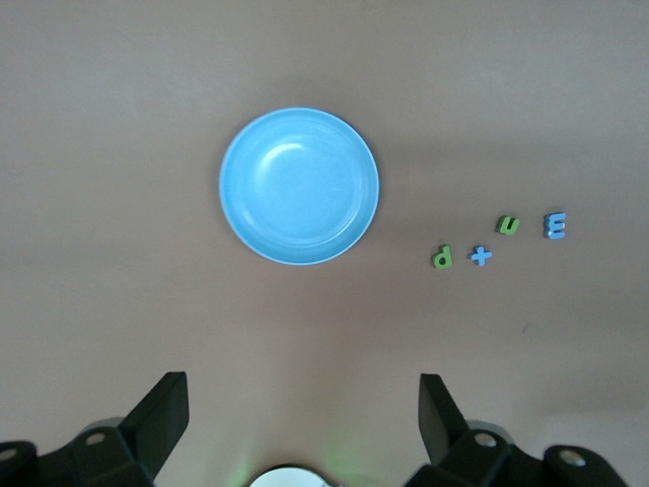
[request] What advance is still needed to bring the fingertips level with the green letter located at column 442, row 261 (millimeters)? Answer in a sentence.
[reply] Measured along the approach axis, the fingertips are short of the green letter located at column 442, row 261 by 403 mm.
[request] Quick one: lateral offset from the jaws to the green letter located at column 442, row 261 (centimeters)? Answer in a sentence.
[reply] Lining my fingers up with the green letter located at column 442, row 261 takes a sideways move of 17.5 cm to the right.
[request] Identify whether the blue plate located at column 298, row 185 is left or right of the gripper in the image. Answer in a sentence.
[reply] To grasp the blue plate located at column 298, row 185, the jaws have to slide left.
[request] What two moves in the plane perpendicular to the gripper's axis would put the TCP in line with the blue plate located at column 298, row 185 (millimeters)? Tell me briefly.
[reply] It's 28 mm to the left and 113 mm up.
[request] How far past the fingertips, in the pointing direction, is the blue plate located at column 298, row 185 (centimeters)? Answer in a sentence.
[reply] Ignoring sideways offset, the blue plate located at column 298, row 185 is ahead of the fingertips along the gripper's pointing direction by 35.9 cm.
